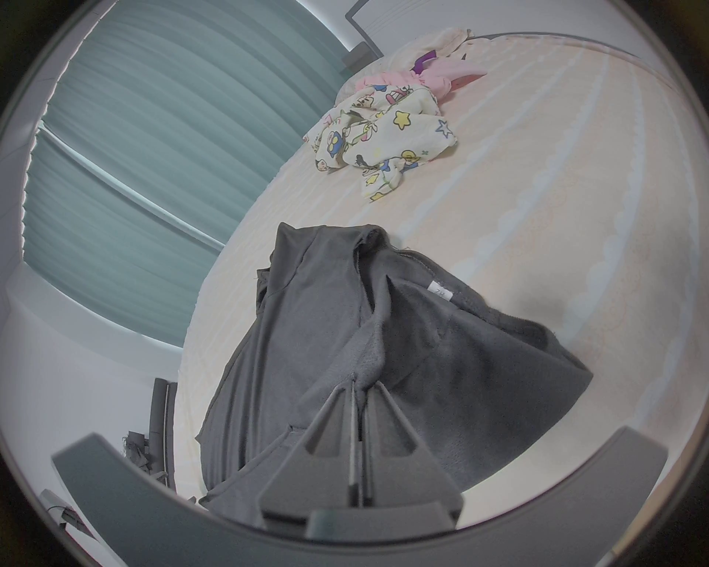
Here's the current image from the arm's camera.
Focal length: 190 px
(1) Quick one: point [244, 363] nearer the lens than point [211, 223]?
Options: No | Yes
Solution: Yes
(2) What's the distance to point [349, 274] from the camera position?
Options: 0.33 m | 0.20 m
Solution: 0.20 m
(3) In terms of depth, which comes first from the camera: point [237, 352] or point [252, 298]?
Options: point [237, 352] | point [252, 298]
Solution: point [237, 352]
